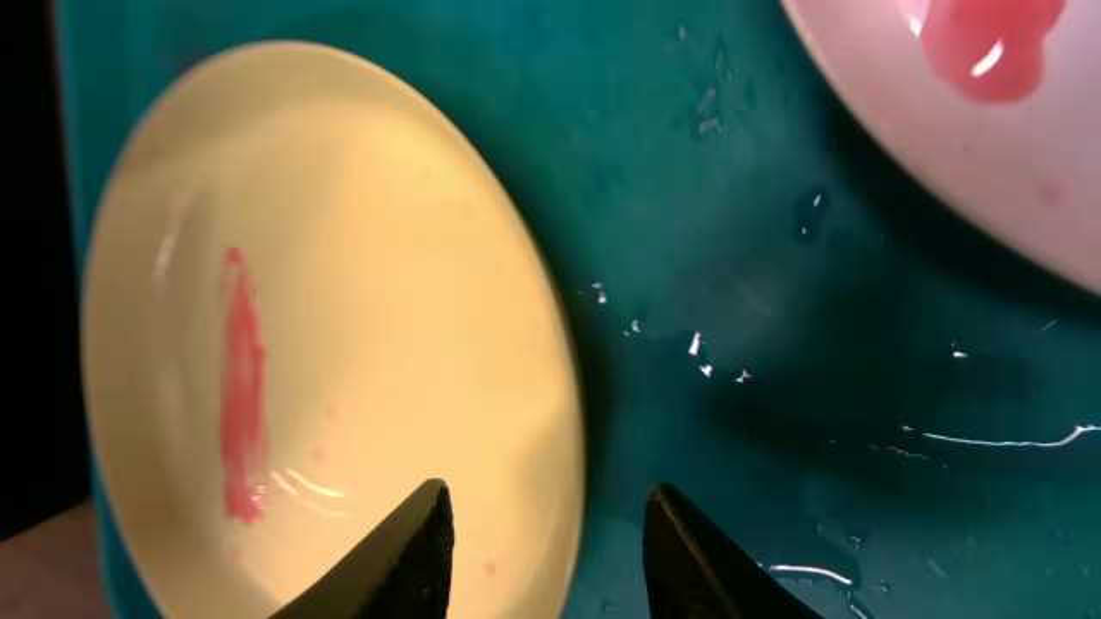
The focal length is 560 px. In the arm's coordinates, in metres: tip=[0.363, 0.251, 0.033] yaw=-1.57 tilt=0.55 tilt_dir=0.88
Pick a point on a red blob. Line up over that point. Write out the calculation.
Red blob: pixel (981, 40)
Where the gripper would land: (616, 446)
Error right in the image ≈ 0.062 m
Error up in the image ≈ 0.077 m
Image right, in the arm's axes = (cos(yaw), sin(yaw)) = (cos(-1.57), sin(-1.57)) = (0.001, -1.000)
Image up, in the arm's axes = (-sin(yaw), cos(yaw)) = (1.000, 0.001)
Move = error right * image right + error up * image up = 0.062 * (0.001, -1.000) + 0.077 * (1.000, 0.001) = (0.077, -0.062) m
Target = tip + move = (0.363, 0.251) + (0.077, -0.062) = (0.440, 0.189) m
Length of the move = sqrt(0.077^2 + (-0.062)^2) = 0.099 m
Already lined up (within 0.02 m)? 0.099 >= 0.02, so no
